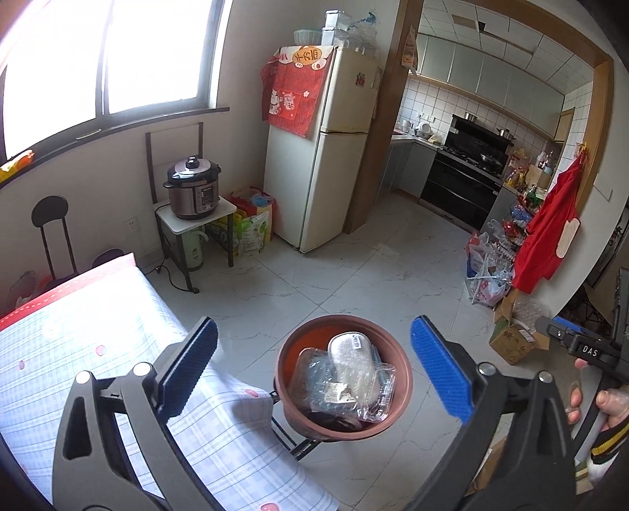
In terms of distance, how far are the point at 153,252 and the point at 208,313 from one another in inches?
23.72

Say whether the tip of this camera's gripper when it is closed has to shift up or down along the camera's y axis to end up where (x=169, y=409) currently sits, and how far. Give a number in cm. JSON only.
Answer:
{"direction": "down", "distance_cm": 2.0}

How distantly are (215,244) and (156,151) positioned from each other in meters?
0.76

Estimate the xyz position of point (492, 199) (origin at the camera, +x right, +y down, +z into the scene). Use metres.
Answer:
(2.096, -0.615, 2.244)

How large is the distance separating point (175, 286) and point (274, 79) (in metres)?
1.42

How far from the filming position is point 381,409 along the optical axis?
36.3 cm

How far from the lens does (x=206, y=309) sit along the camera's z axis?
1.22m

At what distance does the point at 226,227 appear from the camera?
1413 millimetres

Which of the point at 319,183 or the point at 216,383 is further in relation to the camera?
the point at 319,183

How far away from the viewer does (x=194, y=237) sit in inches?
51.38

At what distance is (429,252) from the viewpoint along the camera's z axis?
81.66 inches

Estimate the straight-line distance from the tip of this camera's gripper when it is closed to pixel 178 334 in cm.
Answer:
33.0

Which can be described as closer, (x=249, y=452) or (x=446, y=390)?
(x=446, y=390)

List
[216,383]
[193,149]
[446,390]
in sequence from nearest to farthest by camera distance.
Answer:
[446,390]
[216,383]
[193,149]

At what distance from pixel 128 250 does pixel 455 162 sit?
324.9cm

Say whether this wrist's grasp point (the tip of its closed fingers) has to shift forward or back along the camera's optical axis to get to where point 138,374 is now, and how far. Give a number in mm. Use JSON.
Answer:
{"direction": "back", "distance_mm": 72}

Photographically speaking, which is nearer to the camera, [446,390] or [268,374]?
[446,390]

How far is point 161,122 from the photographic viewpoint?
38.43 inches

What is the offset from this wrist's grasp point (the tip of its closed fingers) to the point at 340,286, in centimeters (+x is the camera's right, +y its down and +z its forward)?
(16.7, 19.0, 142.7)

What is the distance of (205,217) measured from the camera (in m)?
1.14

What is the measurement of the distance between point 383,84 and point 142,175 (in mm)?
1618

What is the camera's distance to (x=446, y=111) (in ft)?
8.35

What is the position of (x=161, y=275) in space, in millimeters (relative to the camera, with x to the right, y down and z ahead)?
(-977, 149, 1319)

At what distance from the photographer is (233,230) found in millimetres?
1461

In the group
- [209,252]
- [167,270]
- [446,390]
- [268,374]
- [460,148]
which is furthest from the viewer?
[460,148]

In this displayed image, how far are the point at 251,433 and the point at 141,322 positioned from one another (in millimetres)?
273

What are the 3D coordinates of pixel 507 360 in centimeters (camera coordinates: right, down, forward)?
(138.0, 78.0, 119.1)
